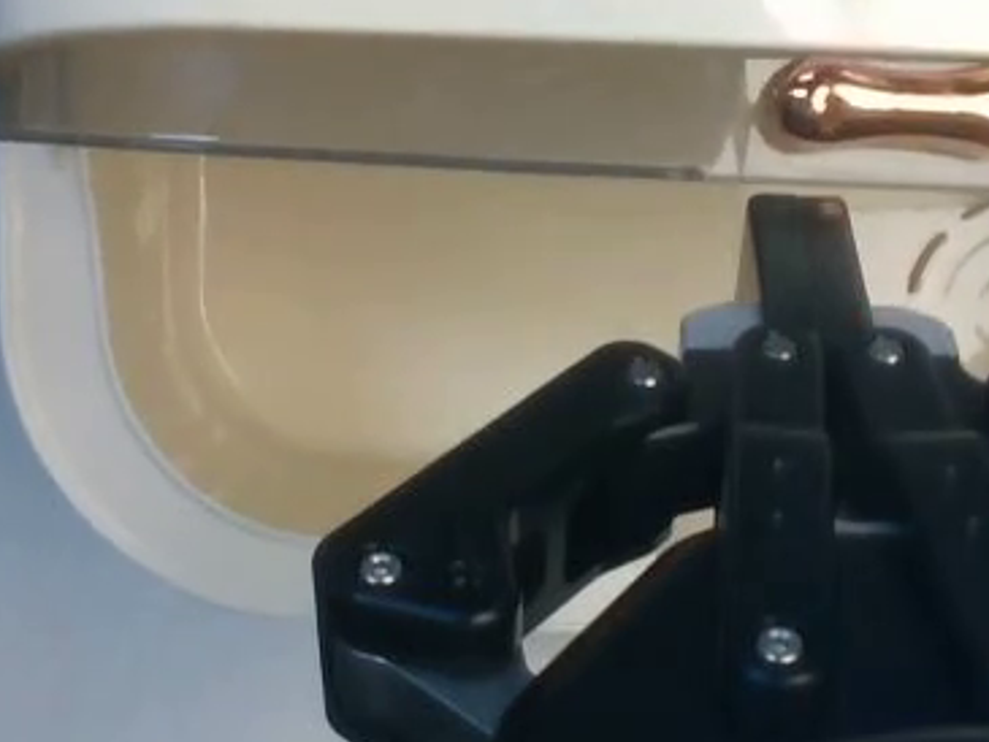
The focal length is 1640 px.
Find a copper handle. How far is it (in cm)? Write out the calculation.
Pixel: (911, 104)
Opposite edges: (909, 148), (911, 67)
Span in pixels = √((911 - 909)² + (148 - 67)²) = 81 px
True span ≈ 1.2 cm
Depth = focal length · true span / span in pixels = 1640 · 1.2 / 81 = 24.3 cm
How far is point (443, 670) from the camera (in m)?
0.158
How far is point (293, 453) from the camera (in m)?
0.521
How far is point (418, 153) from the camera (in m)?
0.258
